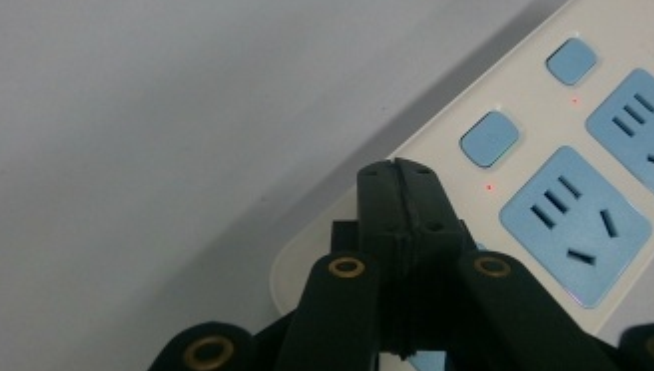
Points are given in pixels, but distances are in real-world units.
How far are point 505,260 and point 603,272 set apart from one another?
6.0 cm

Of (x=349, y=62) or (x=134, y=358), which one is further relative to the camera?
(x=349, y=62)

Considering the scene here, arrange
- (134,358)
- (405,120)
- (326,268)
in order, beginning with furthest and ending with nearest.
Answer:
(405,120) > (134,358) > (326,268)

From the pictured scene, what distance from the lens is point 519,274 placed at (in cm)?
6.9

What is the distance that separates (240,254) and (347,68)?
7.6cm

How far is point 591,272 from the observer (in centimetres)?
11.2

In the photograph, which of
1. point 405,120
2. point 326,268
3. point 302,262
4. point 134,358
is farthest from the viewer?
point 405,120

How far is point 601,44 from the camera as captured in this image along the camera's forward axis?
13.5 cm

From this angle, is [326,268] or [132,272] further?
[132,272]

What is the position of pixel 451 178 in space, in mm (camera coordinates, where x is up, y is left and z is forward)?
(2, -35, 118)

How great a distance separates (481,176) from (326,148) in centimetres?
5.4

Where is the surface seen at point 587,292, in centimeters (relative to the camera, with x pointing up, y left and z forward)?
(-2.8, -6.9, 11.1)

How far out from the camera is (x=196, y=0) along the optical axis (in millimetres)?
163

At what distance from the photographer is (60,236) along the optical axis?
13.6 cm

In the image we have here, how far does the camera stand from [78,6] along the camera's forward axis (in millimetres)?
158

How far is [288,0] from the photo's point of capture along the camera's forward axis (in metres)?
0.166

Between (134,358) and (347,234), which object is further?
(134,358)

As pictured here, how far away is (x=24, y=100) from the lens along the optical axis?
5.80 inches

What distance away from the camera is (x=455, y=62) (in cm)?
16.3

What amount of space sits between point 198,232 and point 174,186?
0.017m

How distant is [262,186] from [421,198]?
71 mm

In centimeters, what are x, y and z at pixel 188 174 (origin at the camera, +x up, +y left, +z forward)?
(0.4, 4.5, 14.4)

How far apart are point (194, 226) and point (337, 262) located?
7.7 cm
